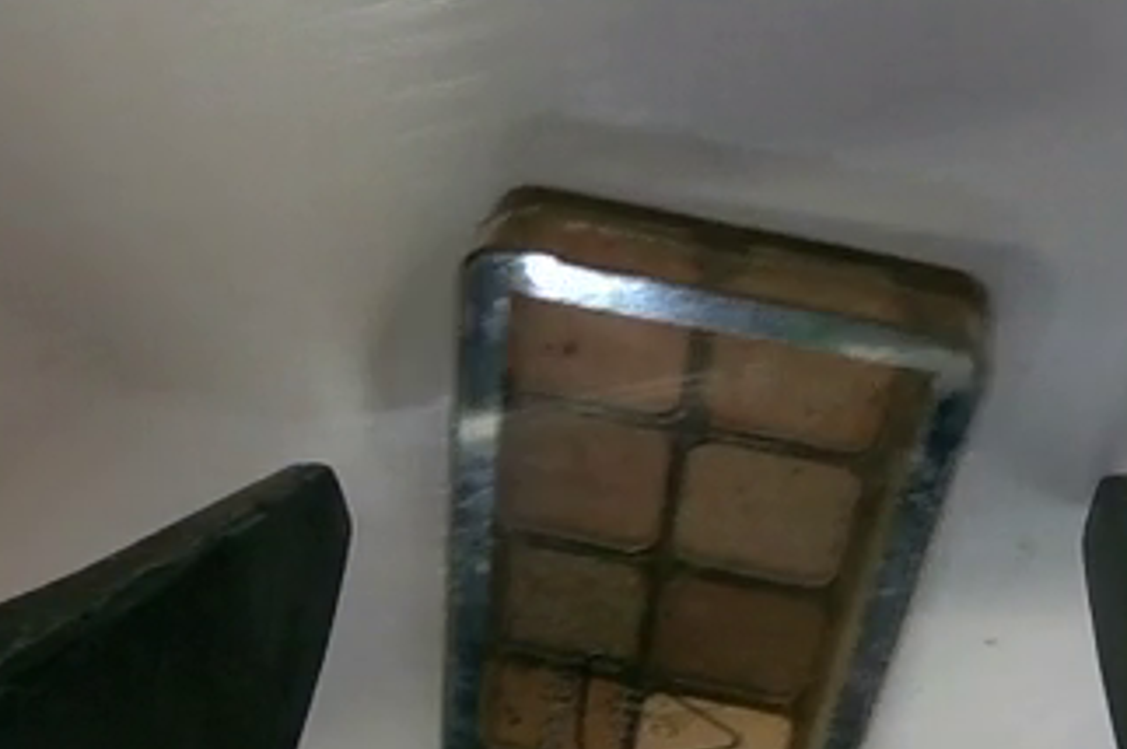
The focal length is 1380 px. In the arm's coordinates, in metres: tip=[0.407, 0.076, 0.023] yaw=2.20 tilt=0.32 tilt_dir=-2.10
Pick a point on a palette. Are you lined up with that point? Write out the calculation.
Palette: at (691, 638)
Where the gripper would land: (710, 496)
Error right in the image ≈ -0.002 m
Error up in the image ≈ -0.023 m
Image right, in the arm's axes = (cos(yaw), sin(yaw)) = (cos(2.20), sin(2.20)) = (-0.589, 0.808)
Image up, in the arm's axes = (-sin(yaw), cos(yaw)) = (-0.808, -0.589)
Move = error right × image right + error up × image up = -0.002 × (-0.589, 0.808) + (-0.023) × (-0.808, -0.589) = (0.020, 0.012) m
Goal = tip + move = (0.407, 0.076) + (0.020, 0.012) = (0.427, 0.088) m
Distance to move = √(0.020² + 0.012²) = 0.023 m
Lined up (within 0.02 m)? 0.023 ≥ 0.02, so no
